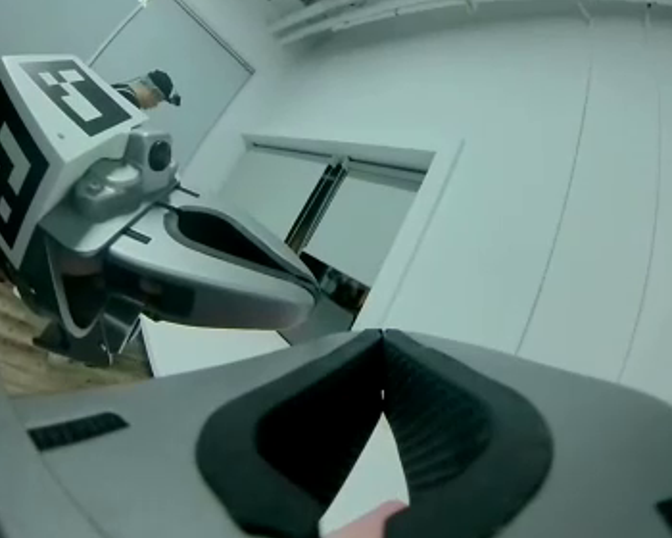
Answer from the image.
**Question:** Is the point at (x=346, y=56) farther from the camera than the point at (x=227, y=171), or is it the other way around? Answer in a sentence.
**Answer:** Between the point at (x=227, y=171) and the point at (x=346, y=56), the one that lies farther from the camera is the point at (x=227, y=171).

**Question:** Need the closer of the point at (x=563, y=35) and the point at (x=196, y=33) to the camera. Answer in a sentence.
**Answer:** Of the two, the point at (x=563, y=35) and the point at (x=196, y=33), the one nearest the camera is the point at (x=563, y=35).

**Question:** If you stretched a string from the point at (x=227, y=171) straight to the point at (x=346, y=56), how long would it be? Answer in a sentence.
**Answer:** The straight-line distance between the point at (x=227, y=171) and the point at (x=346, y=56) is 1.47 m.

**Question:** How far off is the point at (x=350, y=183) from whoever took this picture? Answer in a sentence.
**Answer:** The z-distance from the camera to the point at (x=350, y=183) is 1.64 m.

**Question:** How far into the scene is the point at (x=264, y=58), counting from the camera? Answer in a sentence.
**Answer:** The camera depth at the point at (x=264, y=58) is 2.23 m.

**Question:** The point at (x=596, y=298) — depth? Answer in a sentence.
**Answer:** The point at (x=596, y=298) lies at roughly 0.66 m from the camera.

